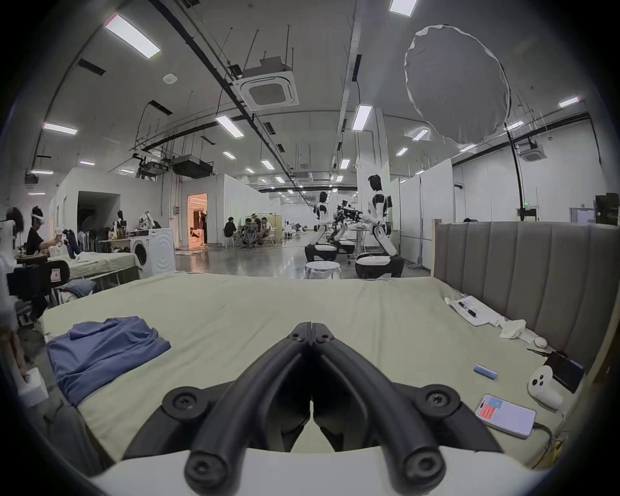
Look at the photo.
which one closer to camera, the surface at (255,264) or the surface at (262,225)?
the surface at (255,264)
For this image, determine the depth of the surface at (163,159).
5.10 metres
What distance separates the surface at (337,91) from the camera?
4.18 metres
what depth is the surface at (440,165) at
2.17 metres
